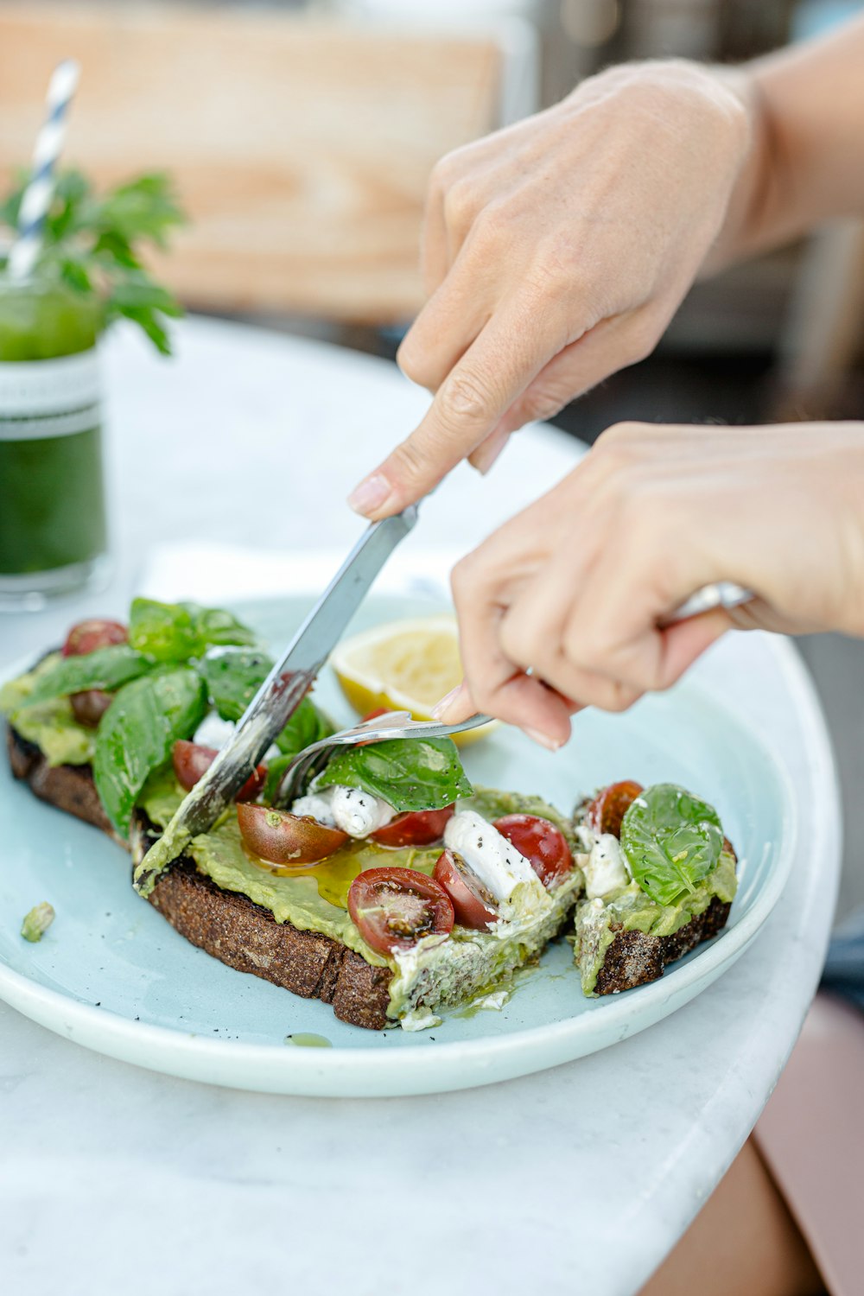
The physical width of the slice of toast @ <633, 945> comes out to 5.0 centimeters.
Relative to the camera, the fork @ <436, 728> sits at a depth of 55.9 centimeters.
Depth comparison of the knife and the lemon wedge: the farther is the lemon wedge.
